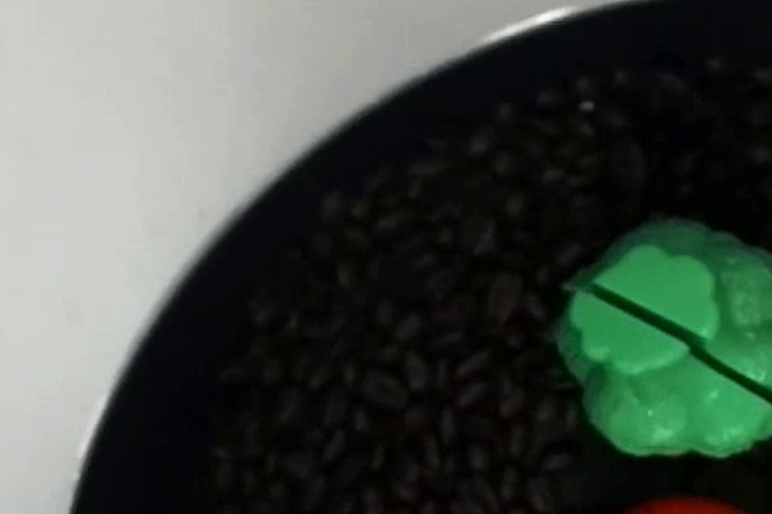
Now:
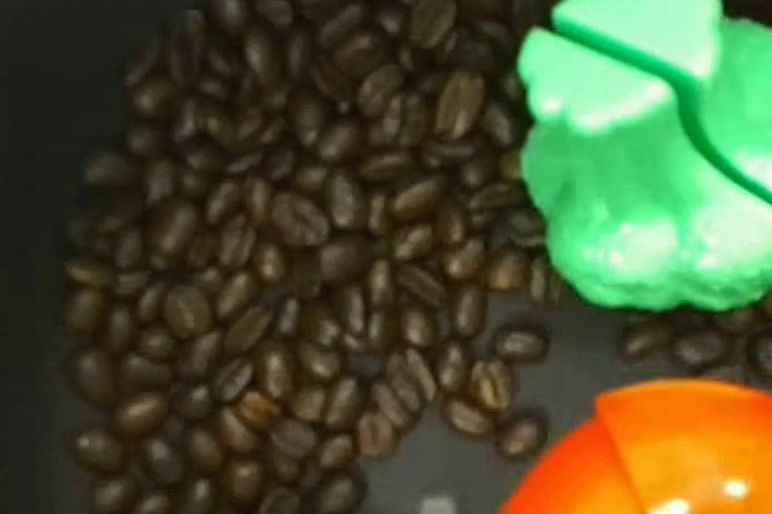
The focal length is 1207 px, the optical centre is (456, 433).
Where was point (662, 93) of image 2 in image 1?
[681, 349]
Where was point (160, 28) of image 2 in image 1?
[270, 267]
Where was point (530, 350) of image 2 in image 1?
[567, 465]
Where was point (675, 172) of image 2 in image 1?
[686, 378]
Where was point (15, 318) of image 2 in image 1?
[183, 501]
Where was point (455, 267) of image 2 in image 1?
[505, 410]
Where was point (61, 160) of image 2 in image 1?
[207, 380]
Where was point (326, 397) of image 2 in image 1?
out of view
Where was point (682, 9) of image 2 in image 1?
[690, 284]
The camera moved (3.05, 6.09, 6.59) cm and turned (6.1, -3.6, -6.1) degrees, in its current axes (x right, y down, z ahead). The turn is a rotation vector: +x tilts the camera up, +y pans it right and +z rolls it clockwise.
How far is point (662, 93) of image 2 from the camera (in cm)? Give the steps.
Match in image 1: (681, 349)
Lens distortion: small
Without the rotation = (681, 349) rotated by (-6.1, 3.6, 6.1) degrees = (761, 506)
Shift in y = 506 - 93 = 413 px
Pixels from centre = 506 - 433 = 73 px
Depth = (focal length * move down - pixels from centre * move ahead) / shift = (1207 * 6.09 - 73 * 6.59) / 413 = (7350.63 - 481.07) / 413 = 6869.56 / 413 = 16.6 cm
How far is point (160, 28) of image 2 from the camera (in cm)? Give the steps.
Match in image 1: (270, 267)
Lens distortion: small
Without the rotation = (270, 267) rotated by (-6.1, 3.6, 6.1) degrees = (360, 383)
Shift in y = 383 - 28 = 355 px
Pixels from centre = 383 - 433 = -50 px
Depth = (focal length * move down - pixels from centre * move ahead) / shift = (1207 * 6.09 - (-50) * 6.59) / 355 = (7350.63 - (-329.5)) / 355 = 7680.13 / 355 = 21.6 cm
